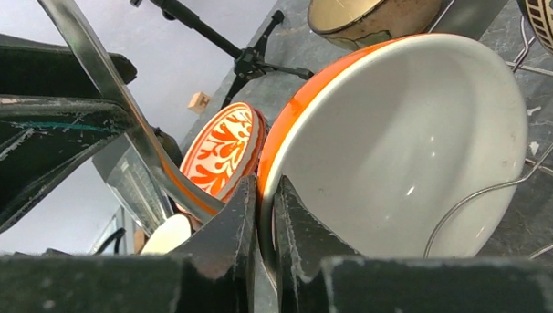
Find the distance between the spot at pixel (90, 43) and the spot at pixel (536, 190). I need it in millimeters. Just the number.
222

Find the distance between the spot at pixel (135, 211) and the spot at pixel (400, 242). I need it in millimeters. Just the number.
404

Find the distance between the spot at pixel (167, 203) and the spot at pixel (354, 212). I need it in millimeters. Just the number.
349

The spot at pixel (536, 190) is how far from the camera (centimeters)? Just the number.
20.4

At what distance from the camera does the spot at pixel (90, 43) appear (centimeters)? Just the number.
15.1

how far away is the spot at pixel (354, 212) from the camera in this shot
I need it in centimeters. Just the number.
18.5

